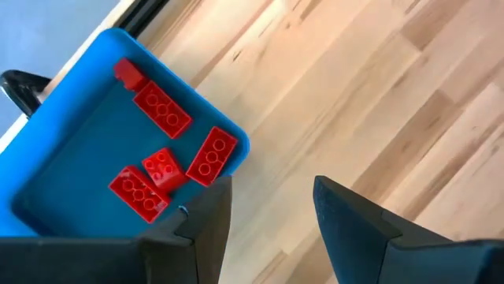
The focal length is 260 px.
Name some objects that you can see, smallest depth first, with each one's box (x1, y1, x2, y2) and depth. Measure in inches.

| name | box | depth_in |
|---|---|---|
| red toy brick | [113, 58, 149, 92] | 10.9 |
| red toy brick | [133, 81, 192, 139] | 11.5 |
| red toy brick | [109, 166, 171, 223] | 11.5 |
| red toy brick | [186, 127, 237, 186] | 11.6 |
| red toy brick | [143, 148, 187, 195] | 11.6 |
| blue plastic tray | [0, 29, 249, 237] | 12.3 |

